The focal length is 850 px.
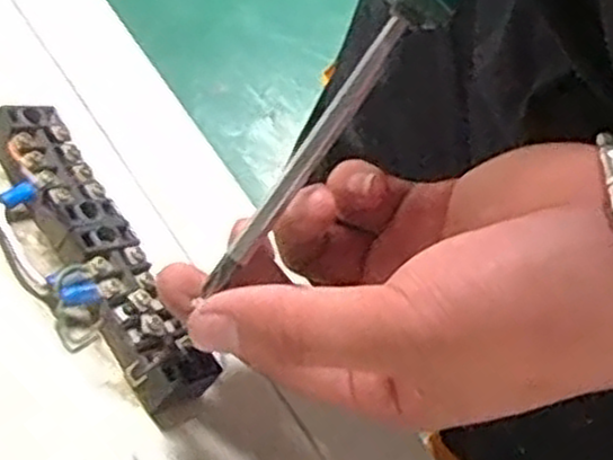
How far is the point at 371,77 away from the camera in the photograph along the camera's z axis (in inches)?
9.52

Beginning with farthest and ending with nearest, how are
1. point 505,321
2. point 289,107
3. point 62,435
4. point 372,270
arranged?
point 289,107 > point 372,270 > point 62,435 > point 505,321

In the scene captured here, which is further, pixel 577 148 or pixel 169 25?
pixel 169 25

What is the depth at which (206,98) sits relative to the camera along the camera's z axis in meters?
1.482

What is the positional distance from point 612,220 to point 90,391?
156mm

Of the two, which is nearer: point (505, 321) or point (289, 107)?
point (505, 321)

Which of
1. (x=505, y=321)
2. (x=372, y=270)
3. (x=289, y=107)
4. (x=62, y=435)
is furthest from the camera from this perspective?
(x=289, y=107)

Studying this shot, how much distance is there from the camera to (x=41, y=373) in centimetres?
24.9

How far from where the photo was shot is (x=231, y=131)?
146.3cm

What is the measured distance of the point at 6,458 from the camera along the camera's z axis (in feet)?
0.738

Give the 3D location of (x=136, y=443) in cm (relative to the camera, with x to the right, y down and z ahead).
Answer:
(-5.0, 6.3, 25.0)

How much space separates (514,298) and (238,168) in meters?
1.244

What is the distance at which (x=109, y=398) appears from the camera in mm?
256

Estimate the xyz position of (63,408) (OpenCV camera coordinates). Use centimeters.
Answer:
(-7.1, 5.2, 24.5)

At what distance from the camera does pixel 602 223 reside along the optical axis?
0.216 m

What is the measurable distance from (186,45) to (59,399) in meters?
1.336

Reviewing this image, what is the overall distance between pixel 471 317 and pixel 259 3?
1416 mm

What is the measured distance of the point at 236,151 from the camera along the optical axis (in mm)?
1449

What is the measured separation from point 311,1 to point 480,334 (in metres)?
1.405

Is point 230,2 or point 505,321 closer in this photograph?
point 505,321

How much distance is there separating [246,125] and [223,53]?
0.150 meters

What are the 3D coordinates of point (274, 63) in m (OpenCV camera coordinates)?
(-0.057, -0.296, 1.507)

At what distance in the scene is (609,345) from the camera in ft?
0.694
